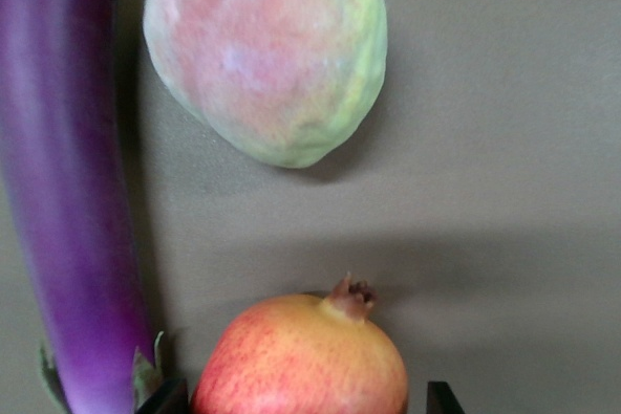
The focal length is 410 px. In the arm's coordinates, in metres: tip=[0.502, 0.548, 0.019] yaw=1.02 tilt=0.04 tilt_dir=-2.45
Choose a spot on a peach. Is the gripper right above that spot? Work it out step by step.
Peach: at (268, 67)
Going straight down, the gripper lands at: (311, 389)
Gap right in the image ≈ -0.006 m
Gap up in the image ≈ 0.113 m
Image right, in the arm's axes = (cos(yaw), sin(yaw)) = (cos(1.02), sin(1.02)) = (0.523, 0.852)
Image up, in the arm's axes = (-sin(yaw), cos(yaw)) = (-0.852, 0.523)
Move = gap right · image right + gap up · image up = -0.006 · (0.523, 0.852) + 0.113 · (-0.852, 0.523) = (-0.099, 0.054) m
New position = tip + move = (0.502, 0.548) + (-0.099, 0.054) = (0.403, 0.602) m
Length of the move = √((-0.099)² + 0.054²) = 0.113 m
Lined up (within 0.02 m)? 0.113 ≥ 0.02, so no
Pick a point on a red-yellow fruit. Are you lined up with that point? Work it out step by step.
Red-yellow fruit: at (299, 392)
Going straight down, the gripper lands at: (311, 389)
Gap right in the image ≈ 0.000 m
Gap up in the image ≈ 0.017 m
Image right, in the arm's axes = (cos(yaw), sin(yaw)) = (cos(1.02), sin(1.02)) = (0.523, 0.852)
Image up, in the arm's axes = (-sin(yaw), cos(yaw)) = (-0.852, 0.523)
Move = gap right · image right + gap up · image up = 0.000 · (0.523, 0.852) + 0.017 · (-0.852, 0.523) = (-0.014, 0.009) m
New position = tip + move = (0.502, 0.548) + (-0.014, 0.009) = (0.488, 0.557) m
Length of the move = √((-0.014)² + 0.009²) = 0.017 m
Lined up (within 0.02 m)? 0.017 < 0.02, so yes
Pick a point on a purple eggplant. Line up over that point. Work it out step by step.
Purple eggplant: at (69, 219)
Going straight down, the gripper lands at: (311, 389)
Gap right in the image ≈ -0.083 m
Gap up in the image ≈ 0.071 m
Image right, in the arm's axes = (cos(yaw), sin(yaw)) = (cos(1.02), sin(1.02)) = (0.523, 0.852)
Image up, in the arm's axes = (-sin(yaw), cos(yaw)) = (-0.852, 0.523)
Move = gap right · image right + gap up · image up = -0.083 · (0.523, 0.852) + 0.071 · (-0.852, 0.523) = (-0.104, -0.034) m
New position = tip + move = (0.502, 0.548) + (-0.104, -0.034) = (0.398, 0.514) m
Length of the move = √((-0.104)² + (-0.034)²) = 0.109 m
Lined up before the move (within 0.02 m)? 0.109 ≥ 0.02, so no
